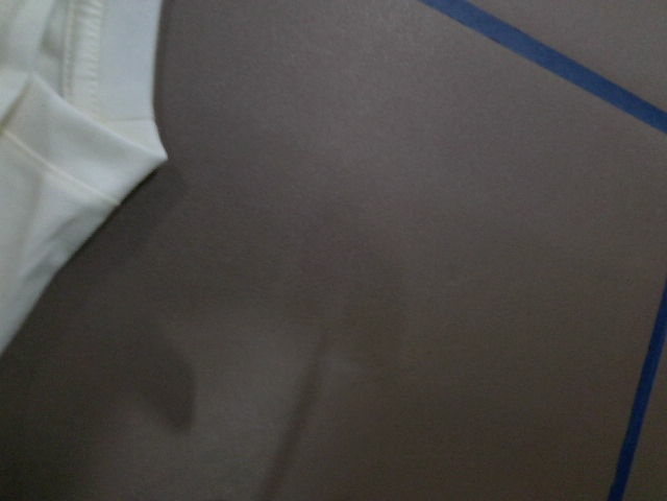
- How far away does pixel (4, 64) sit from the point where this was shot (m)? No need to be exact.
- 0.15 metres
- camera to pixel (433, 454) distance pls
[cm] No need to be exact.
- 21 centimetres
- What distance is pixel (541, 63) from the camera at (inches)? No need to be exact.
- 9 inches
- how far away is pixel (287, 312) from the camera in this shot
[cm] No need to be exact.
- 19 centimetres
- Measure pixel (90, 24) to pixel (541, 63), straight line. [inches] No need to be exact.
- 7 inches
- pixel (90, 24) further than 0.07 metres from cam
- yes
